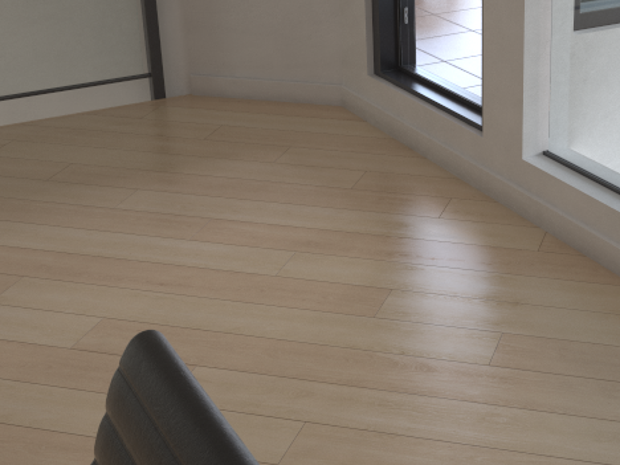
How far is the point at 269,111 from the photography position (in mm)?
5100

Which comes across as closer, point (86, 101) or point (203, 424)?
point (203, 424)

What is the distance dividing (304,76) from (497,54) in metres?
1.42

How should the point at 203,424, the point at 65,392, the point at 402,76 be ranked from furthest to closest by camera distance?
the point at 402,76
the point at 65,392
the point at 203,424

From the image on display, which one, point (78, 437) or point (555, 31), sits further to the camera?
point (555, 31)

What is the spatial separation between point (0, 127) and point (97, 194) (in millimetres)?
950

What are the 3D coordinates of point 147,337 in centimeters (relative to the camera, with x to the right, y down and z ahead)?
(-17, 11, 129)

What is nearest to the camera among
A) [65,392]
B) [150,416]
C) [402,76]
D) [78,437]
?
[150,416]

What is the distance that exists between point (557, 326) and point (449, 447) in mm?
645

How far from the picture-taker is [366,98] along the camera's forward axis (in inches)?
193

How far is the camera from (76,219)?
4.14 meters

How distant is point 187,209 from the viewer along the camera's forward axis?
13.6ft

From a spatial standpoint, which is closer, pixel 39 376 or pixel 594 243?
pixel 39 376

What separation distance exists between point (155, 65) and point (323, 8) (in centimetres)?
82

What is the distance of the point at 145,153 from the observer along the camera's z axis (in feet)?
15.4

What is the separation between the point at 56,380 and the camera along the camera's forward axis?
3.17 metres

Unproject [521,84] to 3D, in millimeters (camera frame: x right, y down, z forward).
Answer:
(691, -486, 3790)

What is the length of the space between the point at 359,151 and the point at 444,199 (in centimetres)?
59

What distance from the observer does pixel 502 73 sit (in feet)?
12.7

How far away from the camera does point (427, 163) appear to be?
14.6 ft

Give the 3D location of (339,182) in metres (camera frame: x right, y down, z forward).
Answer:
(0.11, -0.18, 4.32)

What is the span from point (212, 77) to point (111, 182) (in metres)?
1.04

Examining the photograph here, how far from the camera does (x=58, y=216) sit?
4.16 m
